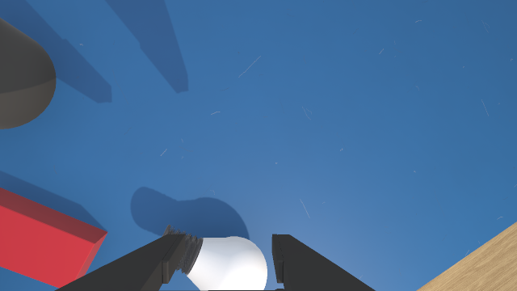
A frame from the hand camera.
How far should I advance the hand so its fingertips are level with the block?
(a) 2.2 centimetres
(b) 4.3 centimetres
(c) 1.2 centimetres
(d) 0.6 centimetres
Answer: b
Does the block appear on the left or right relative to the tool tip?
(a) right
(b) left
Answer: b
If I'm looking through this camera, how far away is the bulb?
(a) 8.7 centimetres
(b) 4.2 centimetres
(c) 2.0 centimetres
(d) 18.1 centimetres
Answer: d
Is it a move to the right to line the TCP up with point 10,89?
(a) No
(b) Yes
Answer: a
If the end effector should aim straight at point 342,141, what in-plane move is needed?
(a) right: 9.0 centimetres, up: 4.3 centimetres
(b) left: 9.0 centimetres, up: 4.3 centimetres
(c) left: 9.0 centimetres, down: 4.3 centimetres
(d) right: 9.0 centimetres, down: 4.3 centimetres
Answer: a
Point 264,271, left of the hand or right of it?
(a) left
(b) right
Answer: b
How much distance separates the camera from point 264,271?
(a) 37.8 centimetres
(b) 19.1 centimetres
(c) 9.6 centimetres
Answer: b
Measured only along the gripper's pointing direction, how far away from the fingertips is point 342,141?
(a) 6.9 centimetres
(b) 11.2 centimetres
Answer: b
